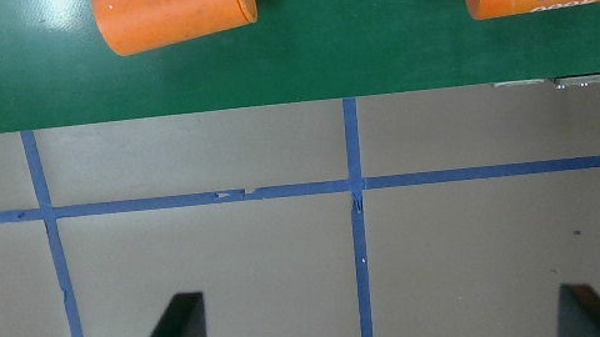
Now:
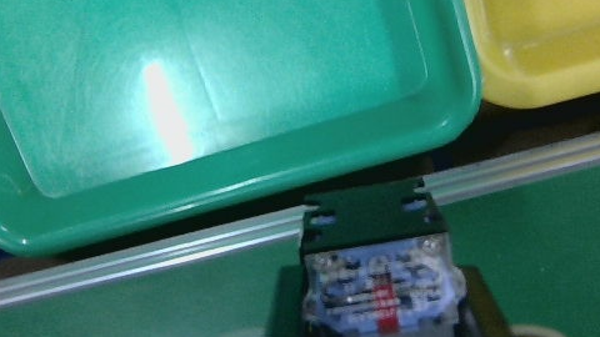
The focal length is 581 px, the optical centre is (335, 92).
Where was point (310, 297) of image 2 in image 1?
moved
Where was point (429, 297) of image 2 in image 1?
out of view
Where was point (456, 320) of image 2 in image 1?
on the gripper
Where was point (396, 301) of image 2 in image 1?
out of view
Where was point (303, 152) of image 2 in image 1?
out of view
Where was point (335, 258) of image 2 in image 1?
out of view
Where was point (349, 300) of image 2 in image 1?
out of view
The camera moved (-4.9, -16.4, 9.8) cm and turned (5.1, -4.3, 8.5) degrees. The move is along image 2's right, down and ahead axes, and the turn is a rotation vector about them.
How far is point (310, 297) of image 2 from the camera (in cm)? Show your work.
Match in image 1: it moved, so can't triangulate
Depth ≈ 13.4 cm
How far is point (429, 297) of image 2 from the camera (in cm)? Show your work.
Match in image 1: out of view, so can't triangulate
Depth ≈ 13.3 cm
